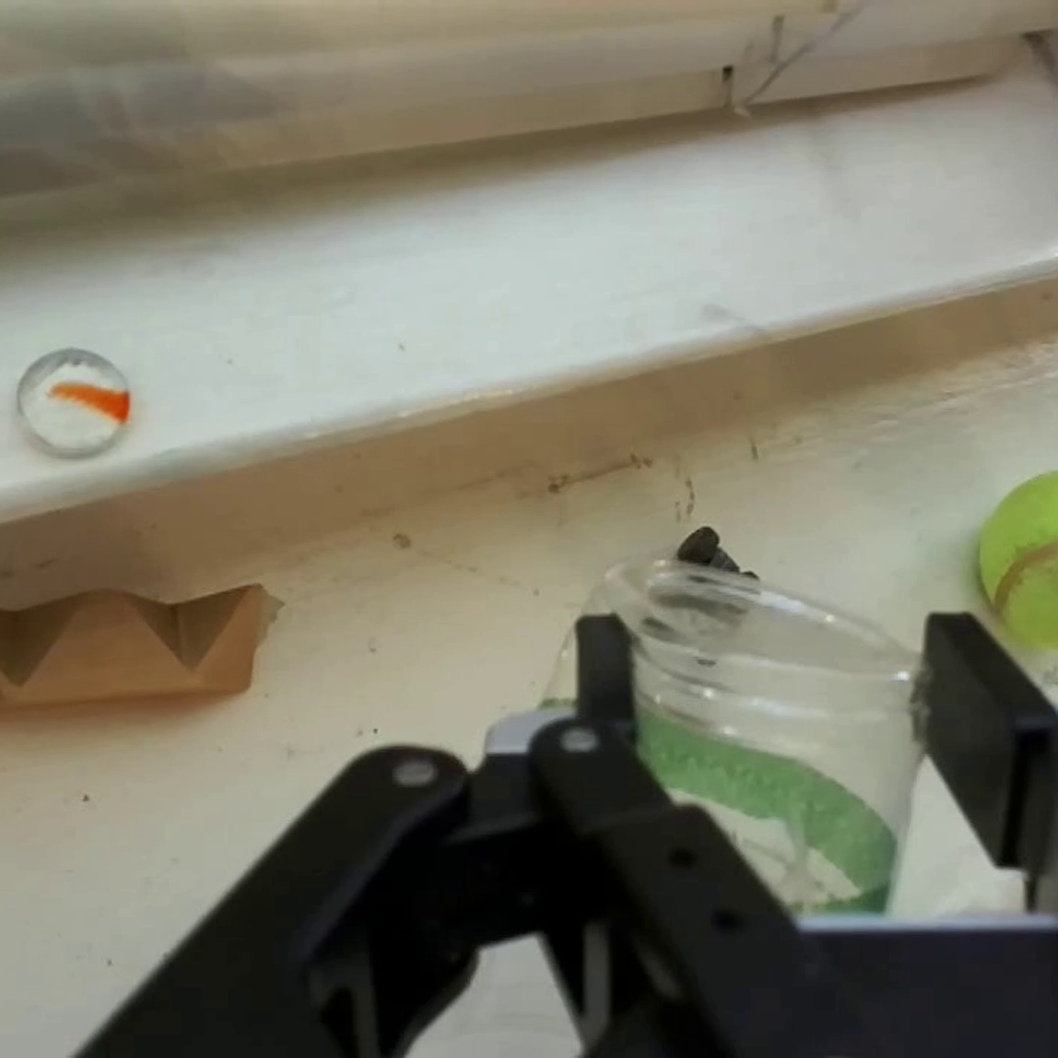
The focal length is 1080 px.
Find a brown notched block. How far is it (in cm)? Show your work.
Location: (106, 644)
Endpoints: (99, 591), (104, 699)
Apparent size = √((104 − 99)² + (699 − 591)²) = 108 px
True size ≈ 2.3 cm
Distance = focal length × true size / apparent size = 1080 × 2.3 / 108 = 23.0 cm
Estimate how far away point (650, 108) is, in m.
0.252
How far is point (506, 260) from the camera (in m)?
0.234
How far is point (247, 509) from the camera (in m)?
0.265
